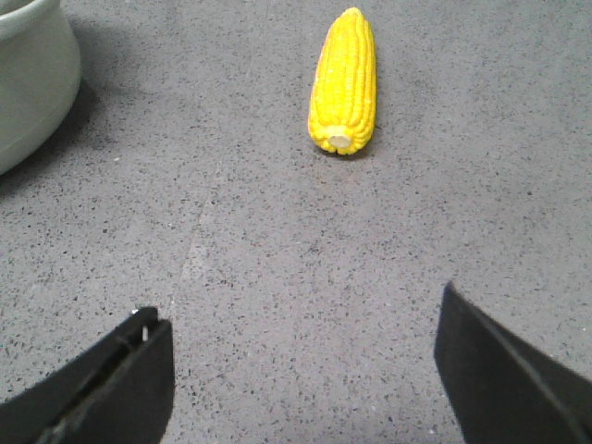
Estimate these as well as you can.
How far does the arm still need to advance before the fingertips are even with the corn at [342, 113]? approx. 9.6 inches
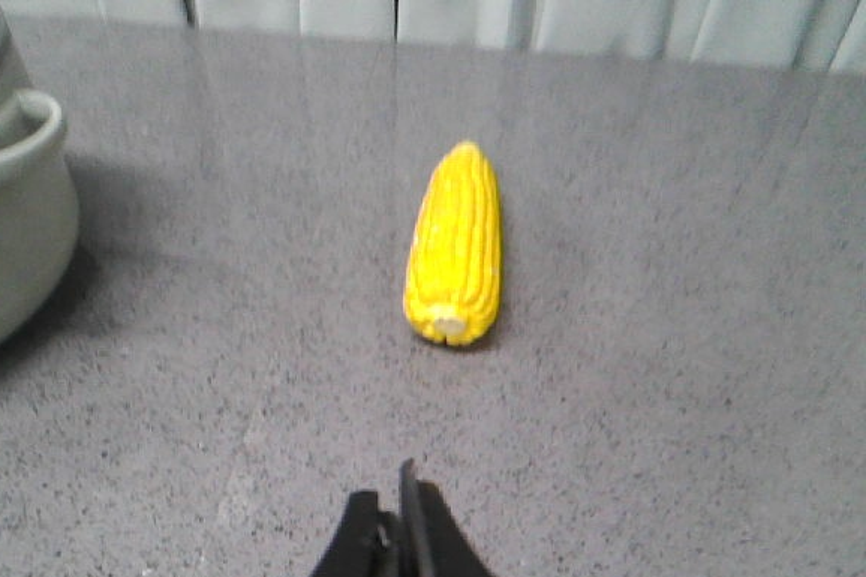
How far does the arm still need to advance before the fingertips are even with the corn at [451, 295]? approx. 10.5 inches
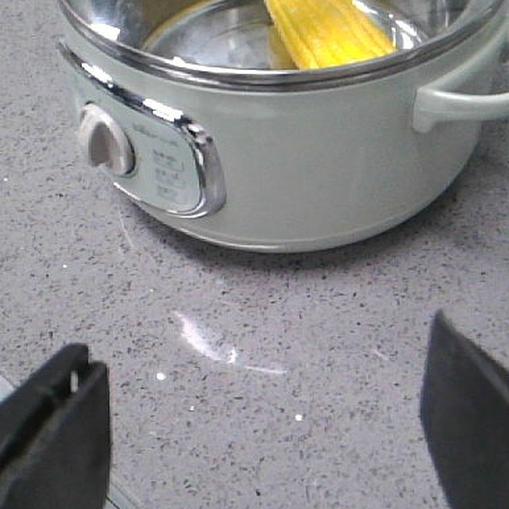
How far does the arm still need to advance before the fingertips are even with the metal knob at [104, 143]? approx. 8.6 inches
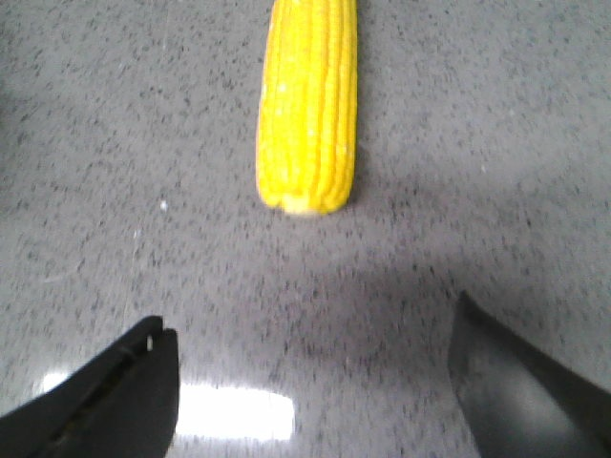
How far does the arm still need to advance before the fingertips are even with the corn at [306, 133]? approx. 5.1 inches
